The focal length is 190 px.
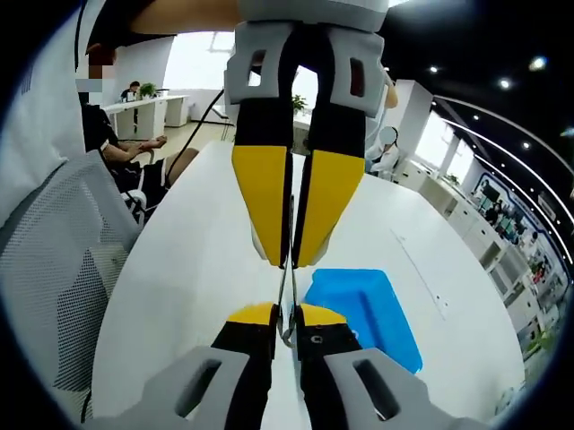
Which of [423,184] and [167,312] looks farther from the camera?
[423,184]

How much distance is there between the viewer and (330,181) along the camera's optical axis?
6.5 centimetres

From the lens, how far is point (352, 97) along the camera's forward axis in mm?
63

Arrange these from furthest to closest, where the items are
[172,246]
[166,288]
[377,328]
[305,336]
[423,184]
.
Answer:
[423,184] → [172,246] → [377,328] → [166,288] → [305,336]

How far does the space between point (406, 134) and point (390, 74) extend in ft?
5.49

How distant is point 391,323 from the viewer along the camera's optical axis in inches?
7.98

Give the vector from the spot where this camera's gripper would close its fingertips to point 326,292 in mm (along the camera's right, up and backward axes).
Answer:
(49, -43, -125)

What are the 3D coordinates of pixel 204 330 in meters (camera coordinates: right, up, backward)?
(-0.095, -0.125, -0.171)

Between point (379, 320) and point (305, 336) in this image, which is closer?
point (305, 336)

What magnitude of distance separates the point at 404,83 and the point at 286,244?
497.2 cm

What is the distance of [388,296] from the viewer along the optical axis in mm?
226

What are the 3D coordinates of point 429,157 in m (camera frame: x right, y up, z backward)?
(3.812, 1.684, -3.930)

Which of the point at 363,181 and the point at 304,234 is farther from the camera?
the point at 363,181

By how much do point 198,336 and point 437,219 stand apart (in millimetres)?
976

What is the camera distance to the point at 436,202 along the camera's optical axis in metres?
2.44

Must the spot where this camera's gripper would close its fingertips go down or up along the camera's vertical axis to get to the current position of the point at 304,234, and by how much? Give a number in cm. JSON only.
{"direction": "up", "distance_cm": 5.6}

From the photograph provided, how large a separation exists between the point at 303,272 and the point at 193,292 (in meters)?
0.17

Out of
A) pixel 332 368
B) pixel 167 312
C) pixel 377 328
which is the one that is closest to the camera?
pixel 332 368

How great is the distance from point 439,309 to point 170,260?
505 mm

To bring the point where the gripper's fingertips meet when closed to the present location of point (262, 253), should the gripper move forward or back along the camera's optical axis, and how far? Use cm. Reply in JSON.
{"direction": "back", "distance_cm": 5.3}

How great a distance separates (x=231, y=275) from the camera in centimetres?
24.4

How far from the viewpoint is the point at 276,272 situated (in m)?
0.27

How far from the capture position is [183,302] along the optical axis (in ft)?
0.62

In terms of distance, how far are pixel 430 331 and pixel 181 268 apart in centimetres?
42.7

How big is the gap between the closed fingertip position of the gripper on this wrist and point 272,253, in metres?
0.07

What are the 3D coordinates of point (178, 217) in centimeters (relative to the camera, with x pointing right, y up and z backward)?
(-19.9, 0.3, -29.8)

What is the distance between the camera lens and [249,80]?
0.07 m
